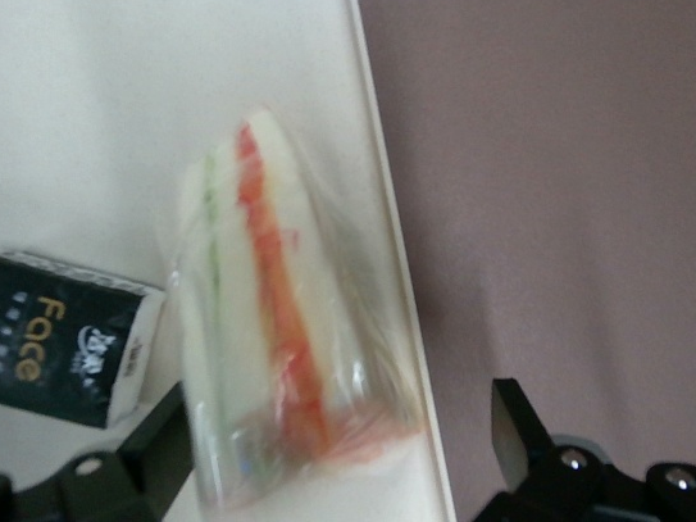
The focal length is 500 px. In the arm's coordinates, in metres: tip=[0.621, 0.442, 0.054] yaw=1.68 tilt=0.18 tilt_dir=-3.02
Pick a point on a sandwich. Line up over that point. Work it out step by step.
Sandwich: pixel (282, 330)
Where the gripper would land: (352, 384)
Error right in the picture ≈ -0.021 m
Error up in the picture ≈ 0.017 m
Picture right, in the arm's axes = (cos(yaw), sin(yaw)) = (cos(1.68), sin(1.68)) = (-0.109, 0.994)
Picture up, in the arm's axes = (-sin(yaw), cos(yaw)) = (-0.994, -0.109)
Move = error right × picture right + error up × picture up = -0.021 × (-0.109, 0.994) + 0.017 × (-0.994, -0.109) = (-0.015, -0.023) m
Target = tip + move = (0.621, 0.442) + (-0.015, -0.023) = (0.606, 0.419) m
Length of the move = √((-0.015)² + (-0.023)²) = 0.027 m
Already lined up (within 0.02 m)? 0.027 ≥ 0.02, so no
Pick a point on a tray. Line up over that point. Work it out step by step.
Tray: pixel (98, 60)
Where the gripper would land: (352, 384)
Error right in the picture ≈ -0.118 m
Error up in the picture ≈ 0.129 m
Picture right, in the arm's axes = (cos(yaw), sin(yaw)) = (cos(1.68), sin(1.68)) = (-0.109, 0.994)
Picture up, in the arm's axes = (-sin(yaw), cos(yaw)) = (-0.994, -0.109)
Move = error right × picture right + error up × picture up = -0.118 × (-0.109, 0.994) + 0.129 × (-0.994, -0.109) = (-0.115, -0.131) m
Target = tip + move = (0.621, 0.442) + (-0.115, -0.131) = (0.506, 0.311) m
Length of the move = √((-0.115)² + (-0.131)²) = 0.174 m
Already lined up (within 0.02 m)? 0.174 ≥ 0.02, so no
